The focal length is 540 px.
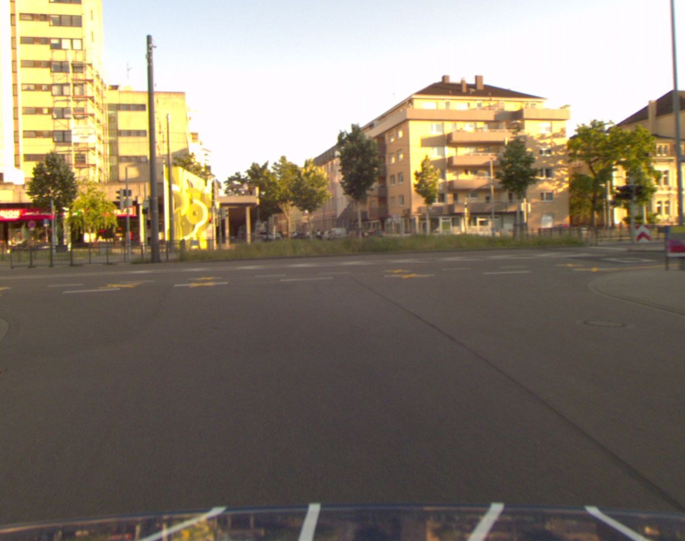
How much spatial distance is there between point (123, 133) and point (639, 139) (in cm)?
6417

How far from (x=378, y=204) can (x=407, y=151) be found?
40.0 feet

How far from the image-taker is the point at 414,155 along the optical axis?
62.5 metres

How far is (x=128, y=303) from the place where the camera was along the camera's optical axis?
12273mm

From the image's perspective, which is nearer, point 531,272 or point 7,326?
point 7,326

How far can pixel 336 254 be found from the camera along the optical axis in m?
25.3

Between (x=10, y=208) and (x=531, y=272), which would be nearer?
(x=531, y=272)

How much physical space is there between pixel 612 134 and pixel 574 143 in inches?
176

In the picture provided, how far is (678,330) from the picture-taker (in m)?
8.49

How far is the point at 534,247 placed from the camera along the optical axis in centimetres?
2728

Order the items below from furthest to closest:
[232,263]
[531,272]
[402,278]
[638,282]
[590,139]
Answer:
[590,139]
[232,263]
[531,272]
[402,278]
[638,282]

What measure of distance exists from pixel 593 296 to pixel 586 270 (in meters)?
5.88

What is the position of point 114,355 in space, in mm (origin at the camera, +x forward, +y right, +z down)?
(7374, -3152, 1161)

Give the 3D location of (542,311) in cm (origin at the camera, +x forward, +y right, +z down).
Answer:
(1025, 366, 73)

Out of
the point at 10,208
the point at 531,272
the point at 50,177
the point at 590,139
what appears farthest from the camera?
the point at 590,139

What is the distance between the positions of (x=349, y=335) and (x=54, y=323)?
5.81 meters

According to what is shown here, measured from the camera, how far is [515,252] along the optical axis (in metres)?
25.3

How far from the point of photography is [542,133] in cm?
6481

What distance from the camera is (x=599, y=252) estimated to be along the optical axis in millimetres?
24078

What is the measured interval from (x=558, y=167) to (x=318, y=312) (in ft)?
206

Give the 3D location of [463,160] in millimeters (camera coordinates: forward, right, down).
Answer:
(62353, 13809, -12734)

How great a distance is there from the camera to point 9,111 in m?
58.5

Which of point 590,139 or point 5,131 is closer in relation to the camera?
point 5,131
